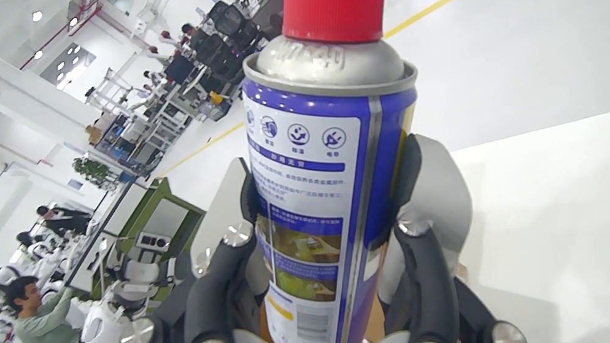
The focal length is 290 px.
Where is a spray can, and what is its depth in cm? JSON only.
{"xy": [330, 97], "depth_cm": 8.6}
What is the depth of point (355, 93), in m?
0.086
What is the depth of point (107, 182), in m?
5.589
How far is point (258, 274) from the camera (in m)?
0.090
